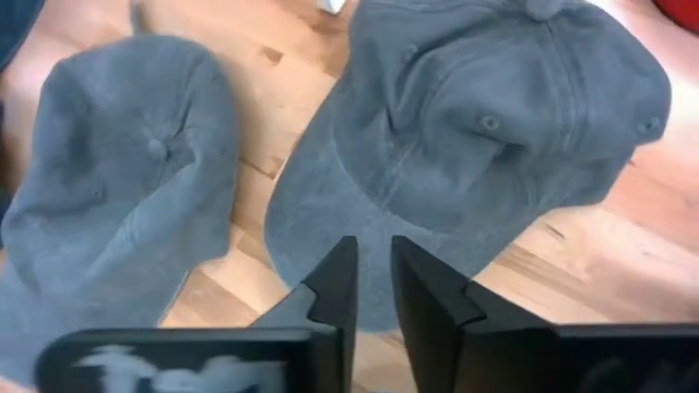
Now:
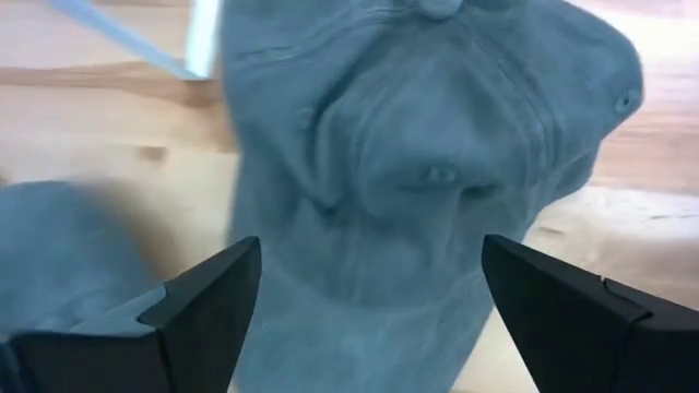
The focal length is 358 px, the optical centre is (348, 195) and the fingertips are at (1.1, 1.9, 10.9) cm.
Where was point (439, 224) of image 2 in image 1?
[472, 165]
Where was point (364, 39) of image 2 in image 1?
[476, 16]
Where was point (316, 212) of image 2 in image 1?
[387, 124]
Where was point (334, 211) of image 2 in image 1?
[398, 132]
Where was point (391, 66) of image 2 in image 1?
[485, 40]
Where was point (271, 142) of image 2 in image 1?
[381, 60]
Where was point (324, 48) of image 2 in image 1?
[446, 12]
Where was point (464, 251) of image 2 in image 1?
[481, 201]
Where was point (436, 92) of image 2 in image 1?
[510, 66]
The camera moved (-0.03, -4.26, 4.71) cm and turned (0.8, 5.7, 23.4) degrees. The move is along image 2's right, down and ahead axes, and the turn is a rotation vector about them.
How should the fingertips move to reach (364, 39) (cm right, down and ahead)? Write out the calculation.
Match in image 1: (476, 16)
Lens distortion: too large to triangulate
Depth by eye ~ 14.4 cm
Right of the camera = (x - centre x) * depth / focal length = (364 - 348) * 14.4 / 358 = 0.6 cm
Down from the camera = (y - centre y) * depth / focal length = (39 - 195) * 14.4 / 358 = -6.3 cm
From the fingertips = (right, down, depth) - fingertips = (0.6, -6.3, 14.4) - (1.1, 1.9, 10.9) = (-0.5, -8.2, 3.5) cm
Between the fingers? no
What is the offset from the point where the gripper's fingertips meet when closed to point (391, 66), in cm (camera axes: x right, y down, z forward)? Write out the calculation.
Match in image 1: (485, 40)
Lens distortion: small
Corrected for the turn = (485, 40) rotated by (-0.8, -5.7, -23.4) degrees = (377, 16)
Disparity in y = 16 - 66 = -50 px
Pixels from centre = 16 - 195 = -179 px
Depth = (focal length * move down - pixels from centre * move ahead) / disparity = (358 * (-4.26) - (-179) * 4.71) / (-50) = (-1525.08 - (-843.09)) / (-50) = -681.99 / (-50) = 13.6 cm
Right of the camera = (x - centre x) * depth / focal length = (391 - 348) * 13.6 / 358 = 1.6 cm
Down from the camera = (y - centre y) * depth / focal length = (66 - 195) * 13.6 / 358 = -4.9 cm
From the fingertips = (right, down, depth) - fingertips = (1.6, -4.9, 13.6) - (1.1, 1.9, 10.9) = (0.5, -6.8, 2.7) cm
Between the fingers? no
